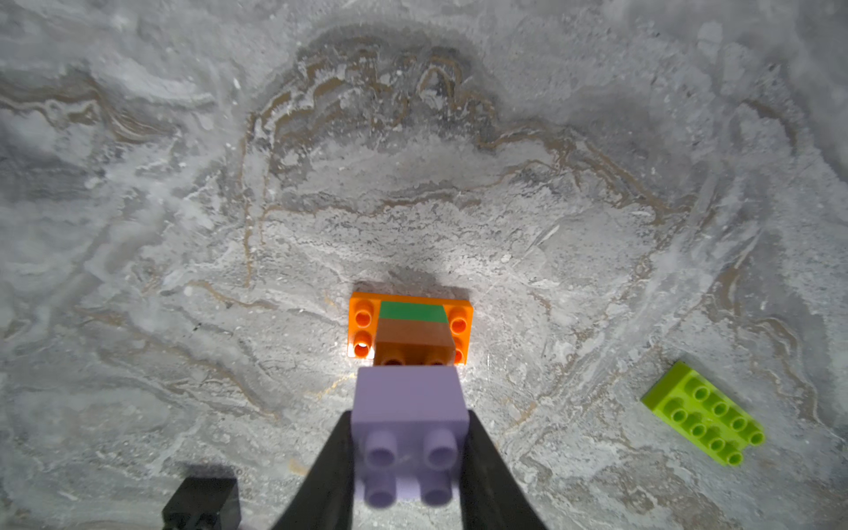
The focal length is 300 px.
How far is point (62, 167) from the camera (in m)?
0.140
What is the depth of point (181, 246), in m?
0.149
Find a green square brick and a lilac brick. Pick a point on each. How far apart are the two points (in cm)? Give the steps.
Green square brick: at (684, 398), depth ~ 16.8 cm
Lilac brick: at (410, 413), depth ~ 7.9 cm
Gap in the image plane ~ 16.0 cm
Depth gap = 16.8 - 7.9 = 8.9 cm
Straight-line distance = sqrt(gap in the image plane**2 + depth gap**2) = sqrt(16.0**2 + 8.9**2) = 18.3 cm
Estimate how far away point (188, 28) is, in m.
0.130
